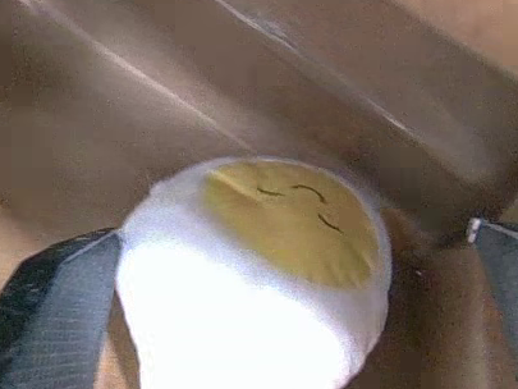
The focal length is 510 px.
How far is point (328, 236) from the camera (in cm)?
11.1
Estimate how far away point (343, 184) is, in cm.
13.3
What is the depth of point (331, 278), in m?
0.104
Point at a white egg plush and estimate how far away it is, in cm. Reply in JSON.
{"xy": [259, 292], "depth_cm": 9.6}
